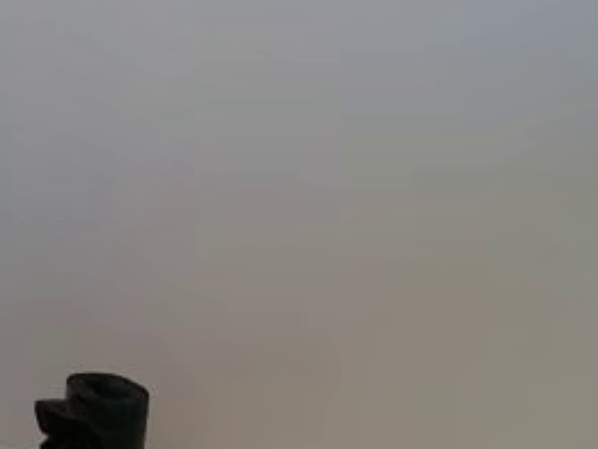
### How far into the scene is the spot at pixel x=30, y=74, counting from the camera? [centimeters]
53.0

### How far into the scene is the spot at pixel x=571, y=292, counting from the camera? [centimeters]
50.5

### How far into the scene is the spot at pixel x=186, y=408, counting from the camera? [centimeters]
56.4

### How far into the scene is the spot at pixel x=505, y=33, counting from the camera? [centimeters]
48.1

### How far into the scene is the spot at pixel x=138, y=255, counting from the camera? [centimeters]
54.5

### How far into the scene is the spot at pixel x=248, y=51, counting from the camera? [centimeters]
50.5

